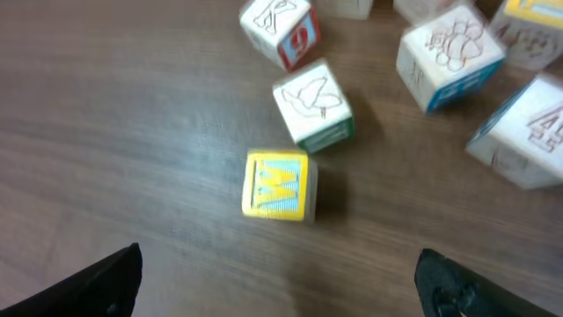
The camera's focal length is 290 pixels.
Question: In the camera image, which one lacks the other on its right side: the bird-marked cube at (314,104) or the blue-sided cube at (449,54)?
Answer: the blue-sided cube

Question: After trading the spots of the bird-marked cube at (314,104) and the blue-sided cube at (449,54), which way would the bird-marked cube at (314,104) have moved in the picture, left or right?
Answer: right

